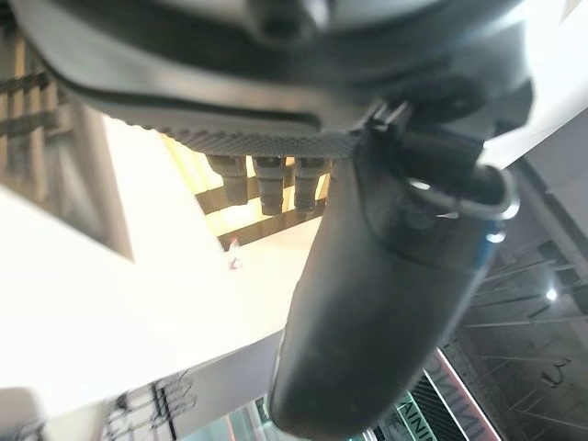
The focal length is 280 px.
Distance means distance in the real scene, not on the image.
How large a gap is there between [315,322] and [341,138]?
0.045 meters

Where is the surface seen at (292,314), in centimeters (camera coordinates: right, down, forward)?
(-0.4, 2.3, 7.9)

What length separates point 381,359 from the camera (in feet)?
0.226

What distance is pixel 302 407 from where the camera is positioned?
0.086 m

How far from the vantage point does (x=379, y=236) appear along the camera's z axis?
0.055 meters

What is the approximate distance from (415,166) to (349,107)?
0.018 m

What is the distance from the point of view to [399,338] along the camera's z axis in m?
0.065

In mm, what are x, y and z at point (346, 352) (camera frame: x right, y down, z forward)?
(10, 30, 70)

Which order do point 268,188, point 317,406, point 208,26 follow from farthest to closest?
1. point 268,188
2. point 317,406
3. point 208,26

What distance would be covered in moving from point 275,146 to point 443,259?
0.047 m

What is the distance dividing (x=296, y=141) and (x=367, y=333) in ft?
0.159

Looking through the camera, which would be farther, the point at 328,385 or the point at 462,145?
the point at 328,385

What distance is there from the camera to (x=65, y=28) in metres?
0.041

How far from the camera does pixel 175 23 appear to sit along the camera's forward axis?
4.0 cm

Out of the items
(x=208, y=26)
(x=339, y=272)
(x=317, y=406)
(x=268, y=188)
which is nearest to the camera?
(x=208, y=26)

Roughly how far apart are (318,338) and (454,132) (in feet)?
0.184

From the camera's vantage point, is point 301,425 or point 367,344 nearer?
point 367,344

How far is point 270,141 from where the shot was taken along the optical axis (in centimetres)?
6.7

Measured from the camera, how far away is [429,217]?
0.051 metres

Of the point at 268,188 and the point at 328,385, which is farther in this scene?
the point at 268,188

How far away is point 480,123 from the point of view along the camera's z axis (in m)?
0.054

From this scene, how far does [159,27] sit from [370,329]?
0.069m

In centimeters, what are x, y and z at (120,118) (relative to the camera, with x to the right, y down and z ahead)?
(-3.7, -2.3, 5.6)
